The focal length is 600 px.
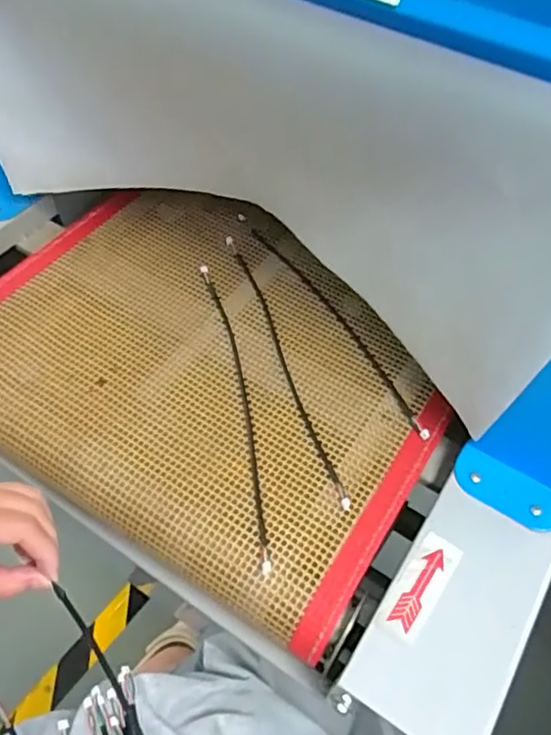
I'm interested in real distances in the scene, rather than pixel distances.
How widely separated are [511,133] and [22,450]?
39.2 cm

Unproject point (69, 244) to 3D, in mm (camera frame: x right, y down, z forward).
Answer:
(-195, -117, 570)

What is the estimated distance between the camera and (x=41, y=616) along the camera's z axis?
1.05m

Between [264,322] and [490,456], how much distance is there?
0.717ft

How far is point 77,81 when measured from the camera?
0.42m

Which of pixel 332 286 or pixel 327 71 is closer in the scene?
pixel 327 71

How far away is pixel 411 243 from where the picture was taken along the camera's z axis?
1.255 ft

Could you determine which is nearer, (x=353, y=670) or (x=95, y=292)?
(x=353, y=670)

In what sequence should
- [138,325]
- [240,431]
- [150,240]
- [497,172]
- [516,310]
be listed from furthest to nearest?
[150,240]
[138,325]
[240,431]
[516,310]
[497,172]

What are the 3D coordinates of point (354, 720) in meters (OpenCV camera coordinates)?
(0.068, 0.305, 0.512)

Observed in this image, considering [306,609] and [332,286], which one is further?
[332,286]

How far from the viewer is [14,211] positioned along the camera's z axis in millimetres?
587

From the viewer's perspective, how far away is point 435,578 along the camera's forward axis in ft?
1.23

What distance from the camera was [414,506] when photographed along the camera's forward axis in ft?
1.55

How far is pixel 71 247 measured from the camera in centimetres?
56.7

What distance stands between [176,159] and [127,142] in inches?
1.52

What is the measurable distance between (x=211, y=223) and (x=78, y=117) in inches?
6.46

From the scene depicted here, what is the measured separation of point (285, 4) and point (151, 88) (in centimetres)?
14.5

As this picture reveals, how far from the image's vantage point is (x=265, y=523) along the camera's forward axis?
16.05 inches

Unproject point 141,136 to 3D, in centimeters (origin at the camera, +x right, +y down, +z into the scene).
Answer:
(-10.0, -17.4, 45.4)

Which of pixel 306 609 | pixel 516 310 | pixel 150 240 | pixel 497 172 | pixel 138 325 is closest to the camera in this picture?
pixel 497 172

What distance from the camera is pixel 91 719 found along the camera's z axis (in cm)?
42.5

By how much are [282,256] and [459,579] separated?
1.077 ft
